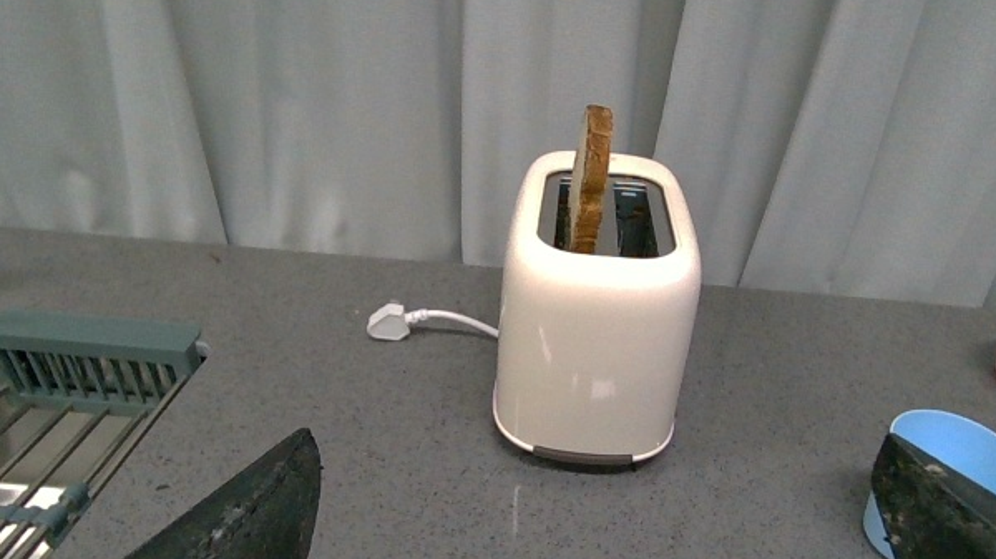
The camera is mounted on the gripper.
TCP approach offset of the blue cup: 25.9 centimeters
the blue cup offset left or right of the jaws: 27.0 centimeters to the right
